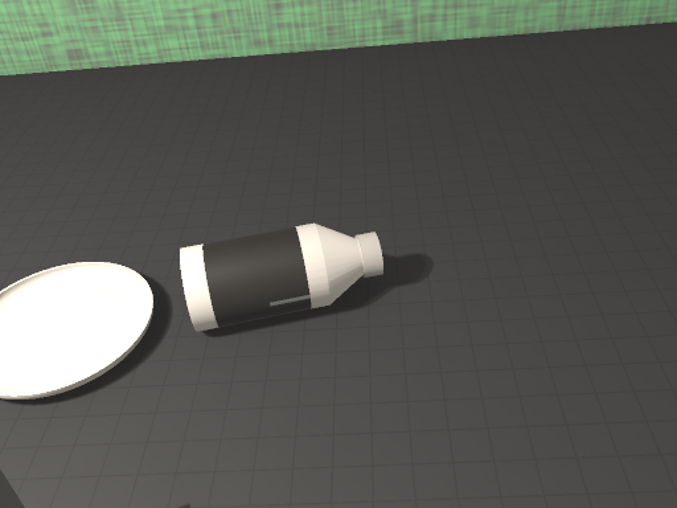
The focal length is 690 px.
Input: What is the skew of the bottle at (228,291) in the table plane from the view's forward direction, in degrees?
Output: 82
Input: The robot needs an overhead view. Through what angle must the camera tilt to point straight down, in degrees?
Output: 53
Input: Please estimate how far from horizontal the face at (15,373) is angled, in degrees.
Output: 0
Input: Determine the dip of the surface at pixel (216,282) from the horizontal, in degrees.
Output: 49
